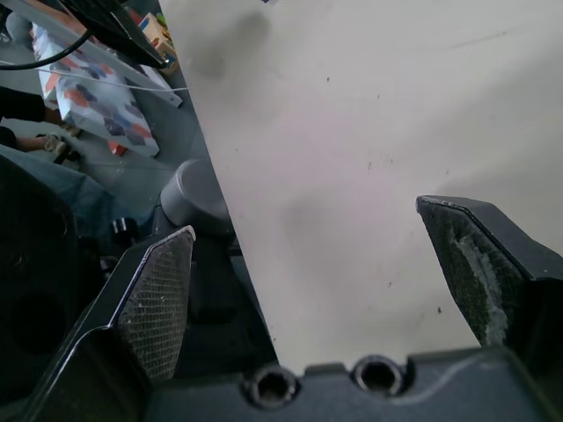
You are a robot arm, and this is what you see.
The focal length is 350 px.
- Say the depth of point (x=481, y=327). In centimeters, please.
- 7.2 cm.
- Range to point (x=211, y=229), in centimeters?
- 38.2 cm.
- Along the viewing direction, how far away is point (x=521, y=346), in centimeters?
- 6.2 cm.
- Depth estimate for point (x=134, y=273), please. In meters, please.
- 0.070 m.
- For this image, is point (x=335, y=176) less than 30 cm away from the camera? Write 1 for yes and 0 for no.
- 1
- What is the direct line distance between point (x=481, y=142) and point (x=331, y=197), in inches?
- 2.3 in.
